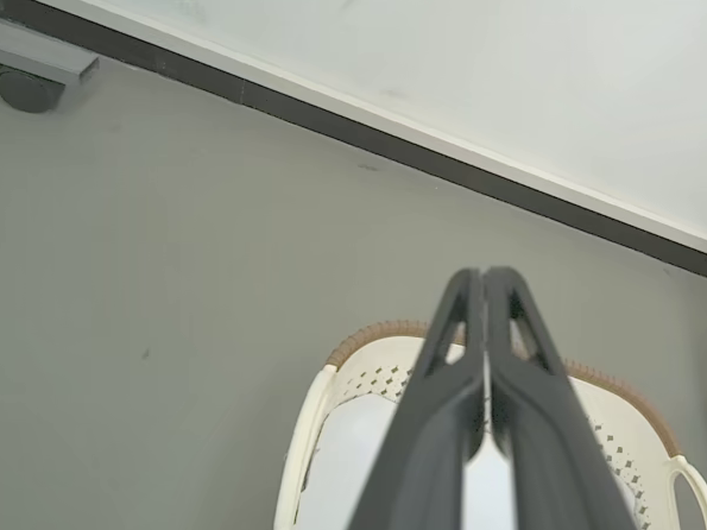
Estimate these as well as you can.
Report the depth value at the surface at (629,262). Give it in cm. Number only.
79.6
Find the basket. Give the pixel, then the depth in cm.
(638,452), 46.3 centimetres
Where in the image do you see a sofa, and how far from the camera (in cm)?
not in this picture
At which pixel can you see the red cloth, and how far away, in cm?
no red cloth in this image
